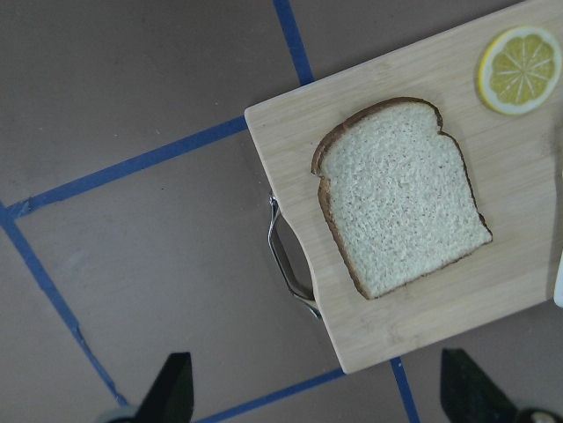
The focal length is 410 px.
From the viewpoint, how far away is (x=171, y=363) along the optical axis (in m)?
0.135

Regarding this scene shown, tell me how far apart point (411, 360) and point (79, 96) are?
34.3 cm

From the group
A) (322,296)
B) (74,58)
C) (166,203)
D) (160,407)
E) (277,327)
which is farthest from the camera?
(277,327)

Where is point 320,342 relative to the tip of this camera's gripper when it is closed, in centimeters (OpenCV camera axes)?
(2.1, 5.6, 19.6)

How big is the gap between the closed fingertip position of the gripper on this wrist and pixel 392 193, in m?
0.162

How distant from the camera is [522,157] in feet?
0.988

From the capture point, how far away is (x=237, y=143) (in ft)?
0.957

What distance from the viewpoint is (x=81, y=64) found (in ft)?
0.868

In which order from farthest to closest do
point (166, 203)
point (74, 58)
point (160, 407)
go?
point (166, 203) > point (74, 58) > point (160, 407)

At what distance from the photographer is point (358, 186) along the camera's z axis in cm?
28.6

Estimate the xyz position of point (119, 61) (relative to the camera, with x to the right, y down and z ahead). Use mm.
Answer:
(-107, -98, 266)

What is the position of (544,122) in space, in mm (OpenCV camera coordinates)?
(188, -64, 294)

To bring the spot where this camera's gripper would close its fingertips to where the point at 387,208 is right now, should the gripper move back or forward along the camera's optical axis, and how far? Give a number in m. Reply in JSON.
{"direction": "forward", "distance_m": 0.135}

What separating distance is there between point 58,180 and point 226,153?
4.69 inches

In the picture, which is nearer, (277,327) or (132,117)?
(132,117)

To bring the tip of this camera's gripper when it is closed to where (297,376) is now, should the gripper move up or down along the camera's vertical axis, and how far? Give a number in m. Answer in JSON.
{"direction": "down", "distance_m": 0.090}

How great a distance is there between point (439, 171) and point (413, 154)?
0.024 meters

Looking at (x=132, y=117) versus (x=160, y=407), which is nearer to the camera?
(x=160, y=407)

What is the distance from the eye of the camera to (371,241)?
0.994 ft

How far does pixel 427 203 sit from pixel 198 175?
0.166 m

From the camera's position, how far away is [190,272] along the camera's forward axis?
0.321m

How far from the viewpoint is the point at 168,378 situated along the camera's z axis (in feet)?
0.411

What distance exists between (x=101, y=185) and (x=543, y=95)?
1.037 feet

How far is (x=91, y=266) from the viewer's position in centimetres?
31.1

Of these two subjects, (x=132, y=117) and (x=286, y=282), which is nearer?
(x=132, y=117)

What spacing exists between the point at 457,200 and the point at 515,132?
0.065 meters

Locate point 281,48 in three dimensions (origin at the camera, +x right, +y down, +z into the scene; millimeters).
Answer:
(-1, -109, 274)
